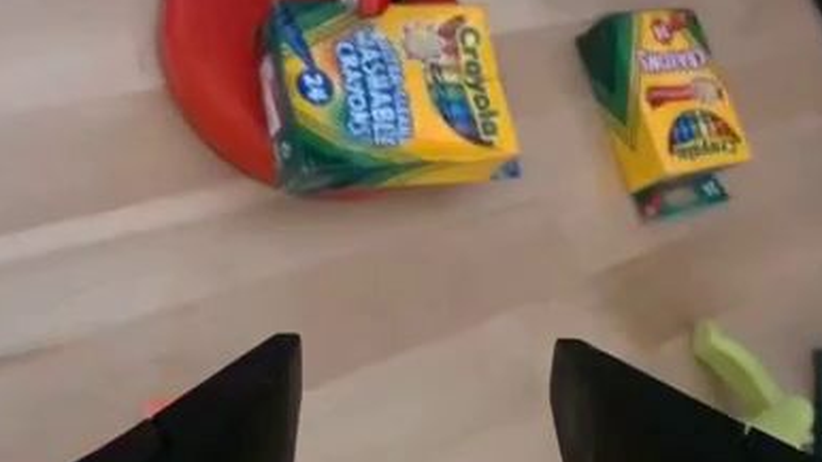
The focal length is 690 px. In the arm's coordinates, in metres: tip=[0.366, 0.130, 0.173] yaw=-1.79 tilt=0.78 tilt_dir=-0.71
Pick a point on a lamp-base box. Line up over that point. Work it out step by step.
Lamp-base box: pixel (386, 92)
Going straight down, the gripper lands at: (189, 429)
Error right in the picture ≈ 0.057 m
Error up in the picture ≈ 0.131 m
Picture right, in the arm's axes = (cos(yaw), sin(yaw)) = (cos(-1.79), sin(-1.79)) = (-0.217, -0.976)
Picture up, in the arm's axes = (-sin(yaw), cos(yaw)) = (0.976, -0.217)
Move = error right · picture right + error up · picture up = 0.057 · (-0.217, -0.976) + 0.131 · (0.976, -0.217) = (0.115, -0.084) m
Goal = tip + move = (0.366, 0.130) + (0.115, -0.084) = (0.481, 0.046) m
Distance to move = √(0.115² + (-0.084)²) = 0.142 m
Lined up before moving (within 0.02 m)? 0.142 ≥ 0.02, so no
